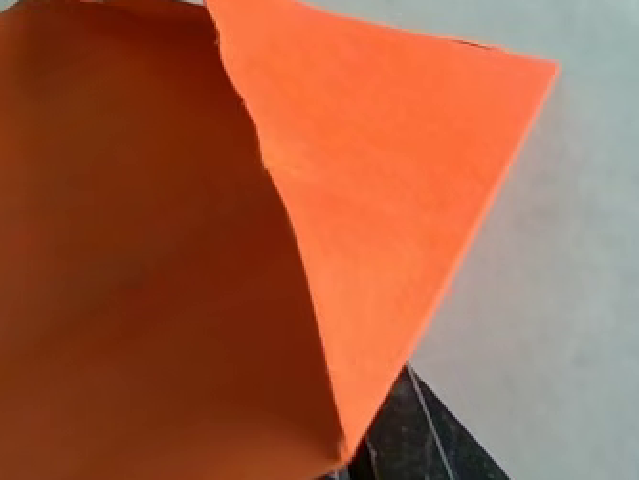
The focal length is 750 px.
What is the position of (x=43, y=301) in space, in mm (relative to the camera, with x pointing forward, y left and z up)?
(110, 42, -9)

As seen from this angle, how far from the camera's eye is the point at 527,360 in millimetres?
108

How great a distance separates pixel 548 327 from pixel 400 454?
4.9 centimetres

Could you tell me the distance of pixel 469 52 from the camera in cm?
13.5

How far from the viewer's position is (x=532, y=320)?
11.1 cm

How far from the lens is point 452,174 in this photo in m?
0.12

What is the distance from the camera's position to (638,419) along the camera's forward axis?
103mm

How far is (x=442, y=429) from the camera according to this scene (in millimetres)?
73

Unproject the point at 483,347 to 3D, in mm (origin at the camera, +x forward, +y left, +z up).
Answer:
(108, -23, -15)

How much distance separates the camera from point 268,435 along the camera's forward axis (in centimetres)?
6.9

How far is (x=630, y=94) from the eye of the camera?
0.432 ft

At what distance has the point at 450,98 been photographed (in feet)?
0.41

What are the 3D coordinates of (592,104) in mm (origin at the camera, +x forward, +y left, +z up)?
(131, -46, 23)
